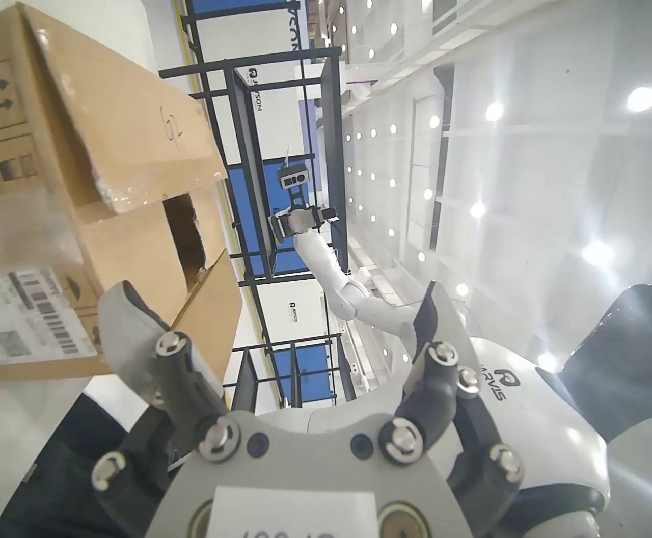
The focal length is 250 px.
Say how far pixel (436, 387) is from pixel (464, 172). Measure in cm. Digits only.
578.7

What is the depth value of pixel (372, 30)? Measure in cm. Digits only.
436.8

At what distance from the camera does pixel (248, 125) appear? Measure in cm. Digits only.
105.7

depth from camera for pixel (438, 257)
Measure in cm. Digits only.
550.1

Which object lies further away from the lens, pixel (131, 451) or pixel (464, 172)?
pixel (464, 172)

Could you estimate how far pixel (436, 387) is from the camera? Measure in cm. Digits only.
6.7

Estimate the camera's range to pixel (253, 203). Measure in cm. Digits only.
91.6

